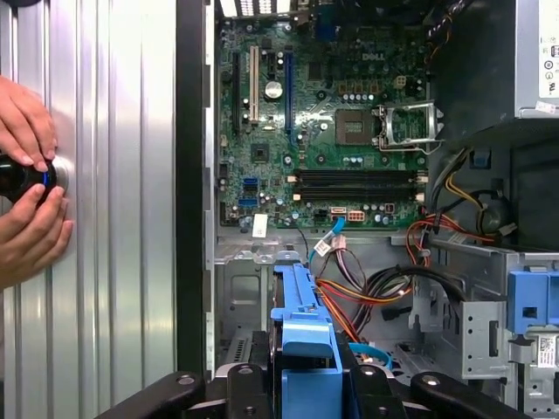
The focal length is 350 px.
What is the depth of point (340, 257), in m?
0.40
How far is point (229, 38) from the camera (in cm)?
40.2
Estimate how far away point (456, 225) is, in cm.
37.0
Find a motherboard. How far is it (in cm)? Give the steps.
Pixel: (303, 161)
Opposite edges: (321, 227), (324, 28)
Size in the image = sqrt((324 - 321)^2 + (227 - 28)^2) = 199 px
Real size: about 23.0 cm
Depth = focal length * real size / size in the image = 350 * 23.0 / 199 = 40.5 cm
